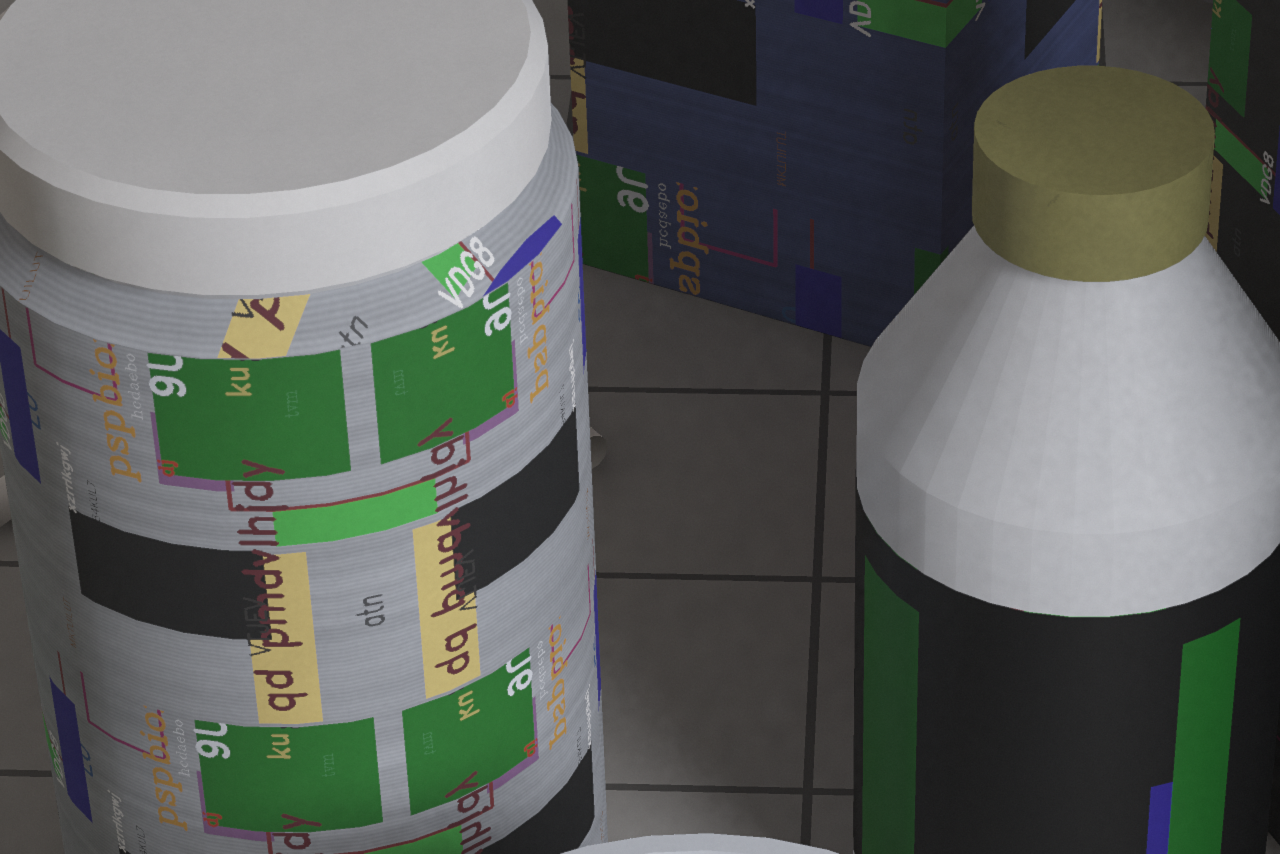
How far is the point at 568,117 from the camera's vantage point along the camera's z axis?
2.450 feet

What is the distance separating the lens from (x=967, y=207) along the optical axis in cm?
66.9

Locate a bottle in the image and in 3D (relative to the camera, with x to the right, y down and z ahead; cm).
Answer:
(1071, 504), at (5.4, 1.0, 49.0)

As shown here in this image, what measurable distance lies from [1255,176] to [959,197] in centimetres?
13.7

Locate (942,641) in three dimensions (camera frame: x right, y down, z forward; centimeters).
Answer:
(4.0, 2.8, 51.0)

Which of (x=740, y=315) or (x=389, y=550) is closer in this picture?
(x=389, y=550)

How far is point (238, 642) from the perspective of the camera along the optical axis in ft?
1.61

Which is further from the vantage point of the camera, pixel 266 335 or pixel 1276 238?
pixel 1276 238

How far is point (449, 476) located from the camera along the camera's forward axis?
0.48 m

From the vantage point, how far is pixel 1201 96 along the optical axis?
747 mm

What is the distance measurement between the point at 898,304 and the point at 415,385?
0.22m

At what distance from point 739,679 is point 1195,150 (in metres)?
0.16

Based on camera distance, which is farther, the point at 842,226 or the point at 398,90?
the point at 842,226

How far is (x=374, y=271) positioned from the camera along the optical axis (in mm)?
463

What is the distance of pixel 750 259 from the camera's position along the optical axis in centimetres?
68.5

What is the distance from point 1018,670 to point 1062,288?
0.05 metres

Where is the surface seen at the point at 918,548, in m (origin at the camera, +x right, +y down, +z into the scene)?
(0.036, 0.016, 0.505)

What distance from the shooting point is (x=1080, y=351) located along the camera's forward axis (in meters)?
0.49
